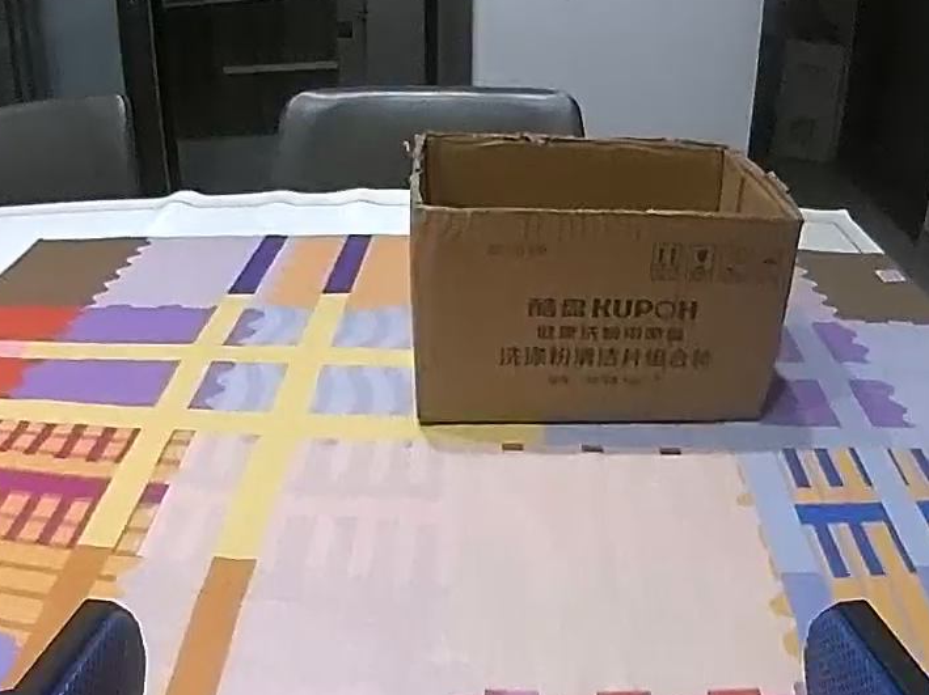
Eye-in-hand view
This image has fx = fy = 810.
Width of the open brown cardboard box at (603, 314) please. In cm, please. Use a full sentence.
For the open brown cardboard box at (603, 314), the width is 23.0 centimetres.

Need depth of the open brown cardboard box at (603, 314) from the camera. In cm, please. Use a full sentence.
The distance from the camera to the open brown cardboard box at (603, 314) is 47.5 centimetres.

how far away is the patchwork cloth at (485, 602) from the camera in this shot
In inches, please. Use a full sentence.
The patchwork cloth at (485, 602) has a depth from the camera of 15.4 inches.

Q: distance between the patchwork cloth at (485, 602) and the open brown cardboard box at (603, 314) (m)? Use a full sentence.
The real-world distance between the patchwork cloth at (485, 602) and the open brown cardboard box at (603, 314) is approximately 0.185 metres.

